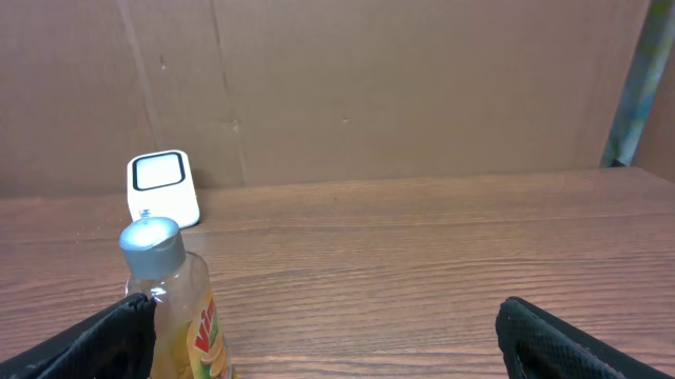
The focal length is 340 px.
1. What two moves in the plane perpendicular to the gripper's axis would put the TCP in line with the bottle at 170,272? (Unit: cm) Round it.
9 centimeters to the left; 5 centimeters down.
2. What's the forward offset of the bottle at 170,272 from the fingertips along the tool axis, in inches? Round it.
3 inches.
